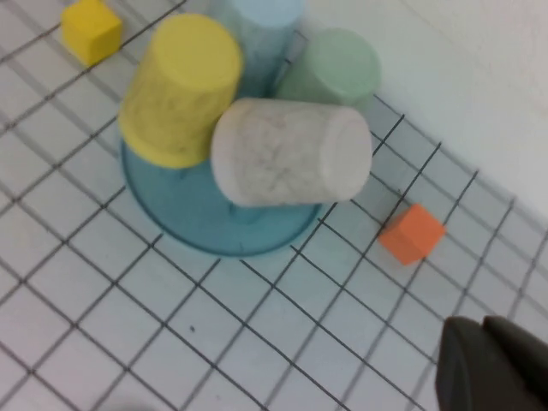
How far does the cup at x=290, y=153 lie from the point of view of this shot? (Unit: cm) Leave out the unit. 32.2
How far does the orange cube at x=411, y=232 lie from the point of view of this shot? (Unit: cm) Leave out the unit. 46.5
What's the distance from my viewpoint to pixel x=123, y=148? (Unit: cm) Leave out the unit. 44.5
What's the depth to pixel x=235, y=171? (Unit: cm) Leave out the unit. 34.8
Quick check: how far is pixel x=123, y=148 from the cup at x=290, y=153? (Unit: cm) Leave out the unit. 18.5
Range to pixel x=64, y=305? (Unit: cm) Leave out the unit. 38.4
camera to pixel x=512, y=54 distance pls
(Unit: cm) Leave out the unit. 45.7
